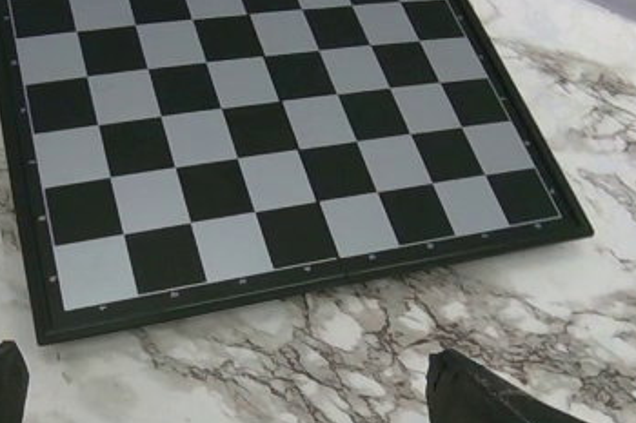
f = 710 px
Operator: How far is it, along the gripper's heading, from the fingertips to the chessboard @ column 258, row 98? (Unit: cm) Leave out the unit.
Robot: 27.0
